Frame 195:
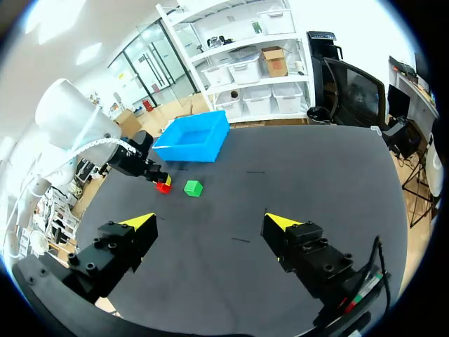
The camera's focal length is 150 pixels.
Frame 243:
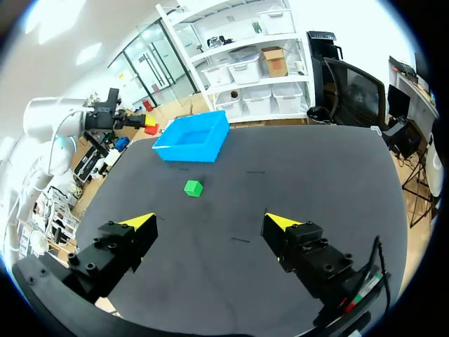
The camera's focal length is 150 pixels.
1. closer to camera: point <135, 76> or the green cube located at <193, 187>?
The green cube located at <193, 187>.
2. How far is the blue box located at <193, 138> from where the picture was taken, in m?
About 0.547 m.
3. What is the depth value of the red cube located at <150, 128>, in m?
About 0.348 m.
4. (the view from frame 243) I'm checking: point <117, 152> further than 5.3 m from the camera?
No.
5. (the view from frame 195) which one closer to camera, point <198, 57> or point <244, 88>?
Point <198, 57>.
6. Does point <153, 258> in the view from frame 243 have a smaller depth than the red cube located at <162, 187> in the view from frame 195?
Yes.
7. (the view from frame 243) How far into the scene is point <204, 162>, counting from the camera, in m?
About 0.434 m.
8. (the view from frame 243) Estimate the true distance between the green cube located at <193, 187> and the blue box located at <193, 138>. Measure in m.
About 0.255 m.
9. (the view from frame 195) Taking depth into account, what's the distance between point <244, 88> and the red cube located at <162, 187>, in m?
About 1.436 m.
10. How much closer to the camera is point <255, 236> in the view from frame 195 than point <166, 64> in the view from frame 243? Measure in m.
2.694 m.
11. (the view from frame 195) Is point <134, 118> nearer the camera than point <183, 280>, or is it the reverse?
Point <183, 280>.
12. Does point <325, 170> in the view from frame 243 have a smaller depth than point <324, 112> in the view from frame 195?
Yes.
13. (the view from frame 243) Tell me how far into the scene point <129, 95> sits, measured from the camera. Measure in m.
About 3.772 m.
